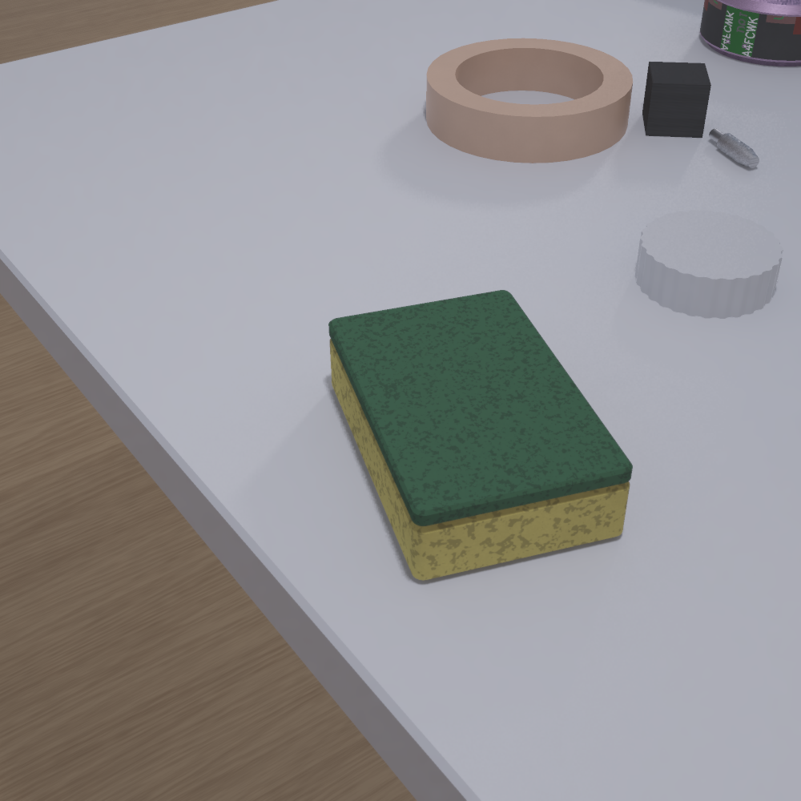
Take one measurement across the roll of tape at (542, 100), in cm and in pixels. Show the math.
Real size ≈ 10.2 cm
Edges: (426, 100), (629, 100)
Apparent size = 629 - 426 = 203 px
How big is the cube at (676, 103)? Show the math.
Real size ≈ 3.8 cm
Edges: (675, 136), (678, 62)
Apparent size = √((678 - 675)² + (136 - 62)²) = 74 px
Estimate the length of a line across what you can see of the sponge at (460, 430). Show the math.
Real size ≈ 7.4 cm
Edges: (361, 453), (587, 402)
Apparent size = √((587 - 361)² + (453 - 402)²) = 232 px
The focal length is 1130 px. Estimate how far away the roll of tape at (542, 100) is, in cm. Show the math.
Distance = focal length · real size / apparent size = 1130 · 10.2 / 203 = 56.8 cm
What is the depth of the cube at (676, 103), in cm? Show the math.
Distance = focal length · real size / apparent size = 1130 · 3.8 / 74 = 58.0 cm
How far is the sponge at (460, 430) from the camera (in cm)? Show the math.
Distance = focal length · real size / apparent size = 1130 · 7.4 / 232 = 36.0 cm
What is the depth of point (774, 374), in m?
0.414
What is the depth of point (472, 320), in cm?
39.1
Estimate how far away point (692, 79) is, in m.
0.562
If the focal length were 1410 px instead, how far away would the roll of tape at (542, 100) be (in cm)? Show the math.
Distance = focal length · real size / apparent size = 1410 · 10.2 / 203 = 70.8 cm
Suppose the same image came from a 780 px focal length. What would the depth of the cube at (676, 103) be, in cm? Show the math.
Distance = focal length · real size / apparent size = 780 · 3.8 / 74 = 40.1 cm
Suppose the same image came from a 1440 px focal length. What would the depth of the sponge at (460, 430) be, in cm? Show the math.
Distance = focal length · real size / apparent size = 1440 · 7.4 / 232 = 45.9 cm
